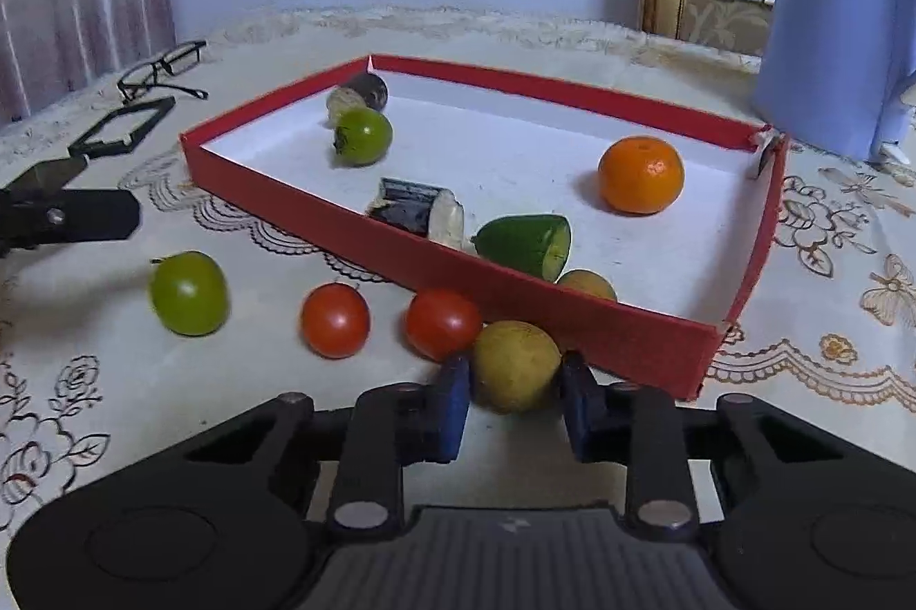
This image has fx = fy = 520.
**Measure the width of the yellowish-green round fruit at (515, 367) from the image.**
0.023 m

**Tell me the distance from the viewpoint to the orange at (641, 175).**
0.246 m

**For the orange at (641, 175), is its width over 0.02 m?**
yes

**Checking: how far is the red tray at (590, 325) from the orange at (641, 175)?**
0.107 m

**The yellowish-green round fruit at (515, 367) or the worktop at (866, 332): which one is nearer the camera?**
the yellowish-green round fruit

